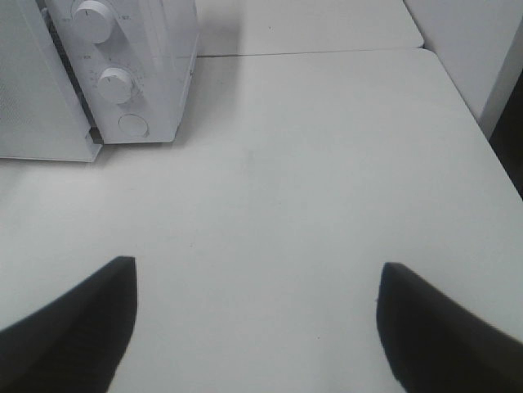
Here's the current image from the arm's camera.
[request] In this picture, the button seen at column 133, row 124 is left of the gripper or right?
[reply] left
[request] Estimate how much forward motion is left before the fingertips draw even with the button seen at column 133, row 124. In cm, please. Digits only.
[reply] 40.1
